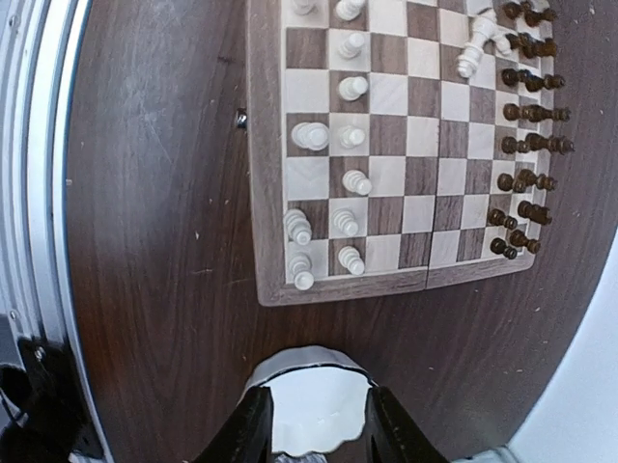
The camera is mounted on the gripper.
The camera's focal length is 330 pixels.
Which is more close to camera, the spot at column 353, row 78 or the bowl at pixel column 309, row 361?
spot at column 353, row 78
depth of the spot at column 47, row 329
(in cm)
24.1
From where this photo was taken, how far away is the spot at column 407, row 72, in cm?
21.7
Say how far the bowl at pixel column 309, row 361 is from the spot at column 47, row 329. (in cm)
26.2
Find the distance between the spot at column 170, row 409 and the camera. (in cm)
29.5
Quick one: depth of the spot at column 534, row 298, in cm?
35.2
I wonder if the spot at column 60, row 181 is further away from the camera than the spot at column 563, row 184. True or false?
false
